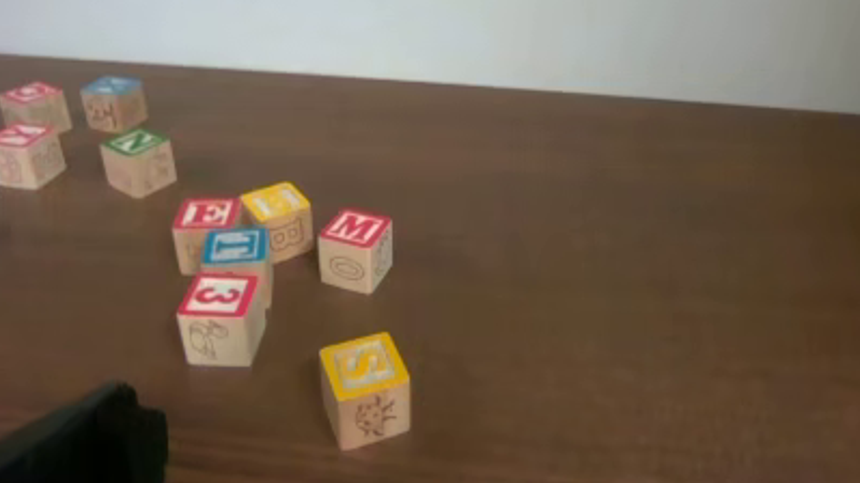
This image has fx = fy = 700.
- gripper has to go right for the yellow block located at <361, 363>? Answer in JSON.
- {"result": false}
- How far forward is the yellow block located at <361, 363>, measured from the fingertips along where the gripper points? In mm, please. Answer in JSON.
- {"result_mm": 159}
